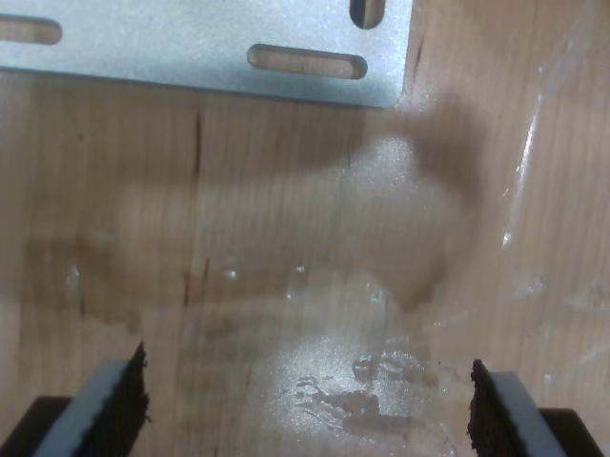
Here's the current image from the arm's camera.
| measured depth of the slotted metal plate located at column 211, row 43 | 0.15m |
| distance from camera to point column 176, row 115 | 0.15m |
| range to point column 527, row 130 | 0.17m |
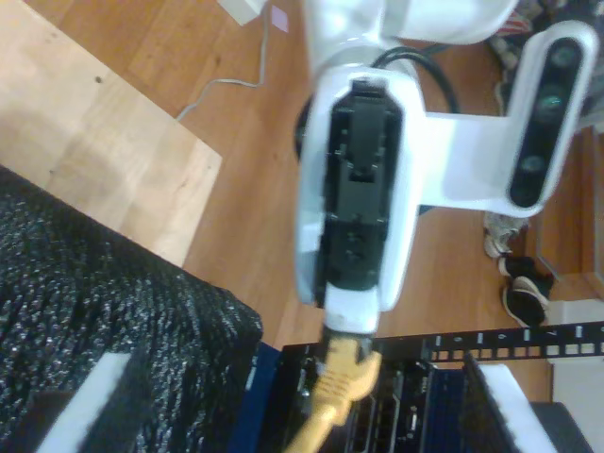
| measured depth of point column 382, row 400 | 0.57m |
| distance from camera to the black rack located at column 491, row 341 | 0.55m |
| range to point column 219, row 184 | 1.85m |
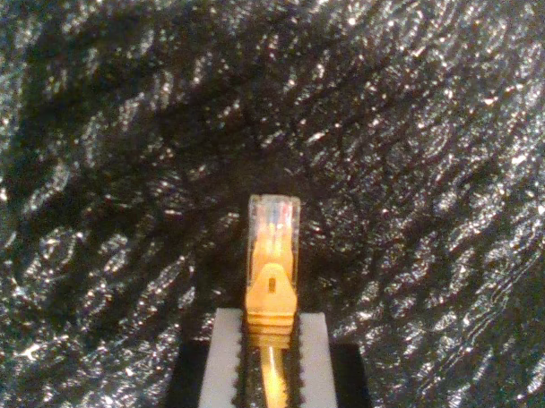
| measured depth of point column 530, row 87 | 0.14m |
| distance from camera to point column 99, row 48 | 0.11m |
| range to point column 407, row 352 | 0.16m |
